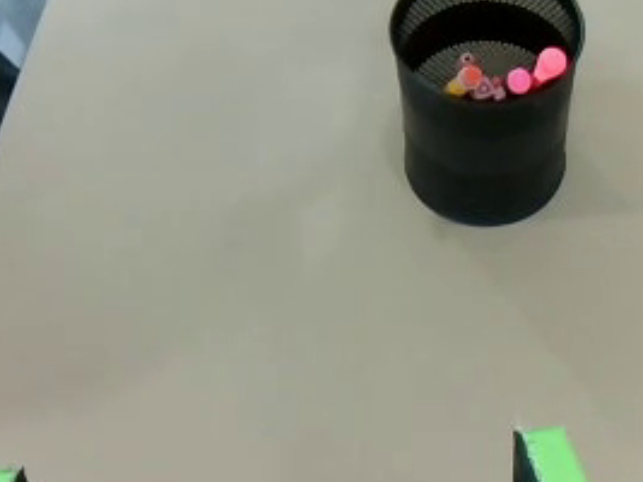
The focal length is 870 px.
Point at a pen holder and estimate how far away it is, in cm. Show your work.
Location: (485, 160)
Edges: (400, 90), (571, 90)
Apparent size = 571 - 400 = 171 px
True size ≈ 7.1 cm
Depth = focal length * true size / apparent size = 870 * 7.1 / 171 = 36.1 cm
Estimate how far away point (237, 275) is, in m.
0.432
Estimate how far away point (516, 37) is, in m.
0.394
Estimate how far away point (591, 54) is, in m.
0.454
